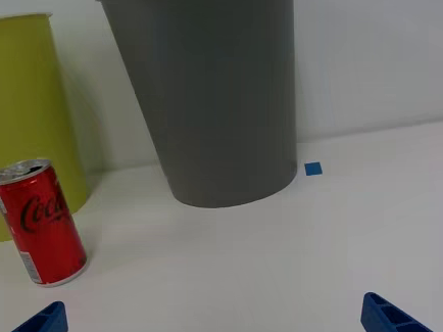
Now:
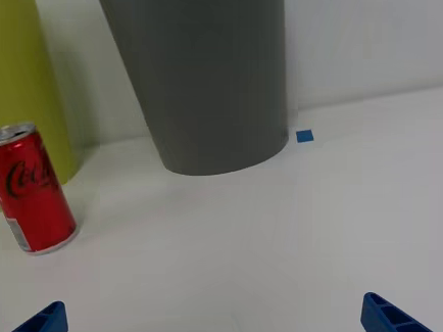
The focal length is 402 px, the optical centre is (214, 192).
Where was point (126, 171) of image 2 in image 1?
[136, 200]
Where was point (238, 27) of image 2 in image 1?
[248, 66]
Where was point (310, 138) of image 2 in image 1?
[319, 170]
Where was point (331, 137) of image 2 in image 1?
[339, 170]
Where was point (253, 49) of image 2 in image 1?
[263, 87]
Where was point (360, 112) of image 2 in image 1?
[368, 145]
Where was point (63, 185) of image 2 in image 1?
[75, 214]
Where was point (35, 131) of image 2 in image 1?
[50, 167]
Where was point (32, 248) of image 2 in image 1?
[43, 281]
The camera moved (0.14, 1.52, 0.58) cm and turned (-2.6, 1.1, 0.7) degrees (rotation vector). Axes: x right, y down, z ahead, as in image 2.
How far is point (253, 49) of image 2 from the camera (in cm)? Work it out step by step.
Match in image 1: (263, 87)
Lens distortion: small
Corrected for the turn = (263, 87) rotated by (2.6, -1.1, -0.7) degrees = (254, 67)
Parallax in y = 67 − 49 = 18 px
Pixels from centre = 67 − 192 = -125 px
Depth = (focal length × move down − pixels from centre × move ahead) / parallax = (402 × 1.52 − (-125) × 0.58) / 18 = (611.04 − (-72.5)) / 18 = 683.54 / 18 = 38.0 cm
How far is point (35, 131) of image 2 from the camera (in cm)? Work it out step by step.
Match in image 1: (50, 167)
Lens distortion: small
Corrected for the turn = (50, 167) rotated by (2.6, -1.1, -0.7) degrees = (40, 150)
Parallax in y = 150 − 131 = 19 px
Pixels from centre = 150 − 192 = -42 px
Depth = (focal length × move down − pixels from centre × move ahead) / parallax = (402 × 1.52 − (-42) × 0.58) / 19 = (611.04 − (-24.36)) / 19 = 635.4 / 19 = 33.4 cm
